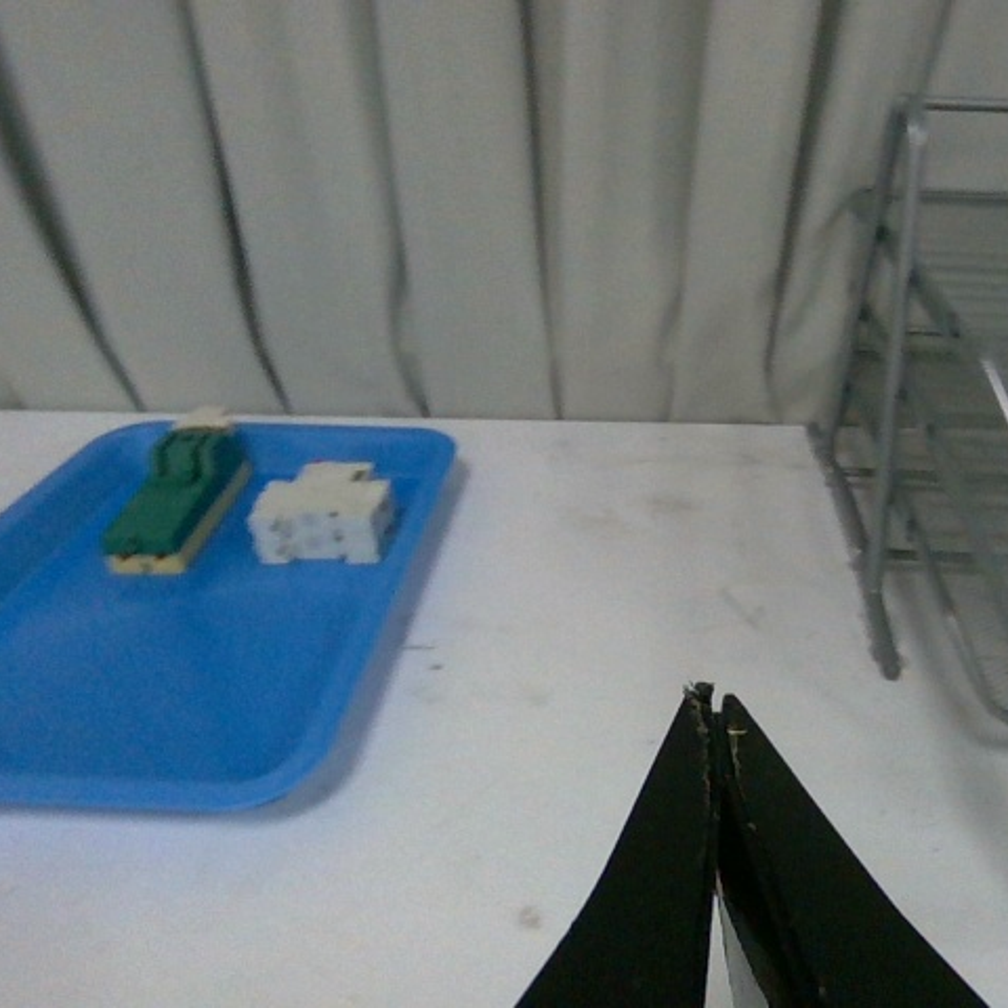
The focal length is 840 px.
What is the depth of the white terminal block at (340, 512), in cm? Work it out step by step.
Real size ≈ 8.2 cm
Edges: (250, 514), (393, 511)
Size in the image = √((393 − 250)² + (514 − 511)²) = 143 px
Distance = focal length × real size ÷ size in the image = 840 × 8.2 ÷ 143 = 48.2 cm
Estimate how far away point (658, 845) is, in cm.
7.2
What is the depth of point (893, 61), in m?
0.511
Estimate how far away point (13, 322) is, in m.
0.614
